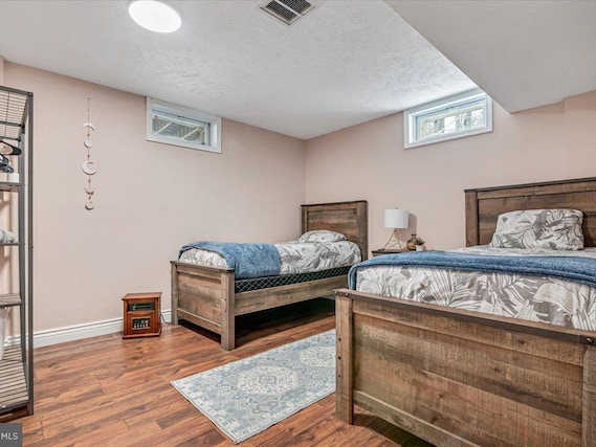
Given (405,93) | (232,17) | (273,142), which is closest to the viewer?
(232,17)

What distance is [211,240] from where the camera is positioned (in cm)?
389

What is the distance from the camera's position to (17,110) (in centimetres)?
210

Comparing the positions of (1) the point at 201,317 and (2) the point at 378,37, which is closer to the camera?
(2) the point at 378,37

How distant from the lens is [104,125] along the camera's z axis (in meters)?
3.07

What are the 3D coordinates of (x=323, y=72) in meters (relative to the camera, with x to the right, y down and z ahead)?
(0.23, -1.40, 2.90)

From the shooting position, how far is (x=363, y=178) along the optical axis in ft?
14.2

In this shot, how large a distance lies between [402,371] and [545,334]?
0.60 metres

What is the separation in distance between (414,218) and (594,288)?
275 cm

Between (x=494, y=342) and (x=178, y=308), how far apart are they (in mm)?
2997

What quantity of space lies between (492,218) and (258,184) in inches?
113

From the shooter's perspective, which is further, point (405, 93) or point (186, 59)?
point (405, 93)

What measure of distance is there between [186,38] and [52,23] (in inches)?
35.5

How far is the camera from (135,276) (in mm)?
3245

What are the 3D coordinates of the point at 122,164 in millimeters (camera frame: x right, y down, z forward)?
(-1849, -615, 3177)

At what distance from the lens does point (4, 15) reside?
2.00 metres

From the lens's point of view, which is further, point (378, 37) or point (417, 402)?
point (378, 37)

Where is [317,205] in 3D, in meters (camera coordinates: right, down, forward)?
(0.30, -0.28, 4.87)

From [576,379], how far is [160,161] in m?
3.66

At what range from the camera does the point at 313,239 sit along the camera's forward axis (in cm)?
431

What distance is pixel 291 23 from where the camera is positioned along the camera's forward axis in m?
2.17

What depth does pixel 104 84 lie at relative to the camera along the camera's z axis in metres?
3.04

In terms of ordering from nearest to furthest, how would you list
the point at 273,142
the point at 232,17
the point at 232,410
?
the point at 232,410
the point at 232,17
the point at 273,142
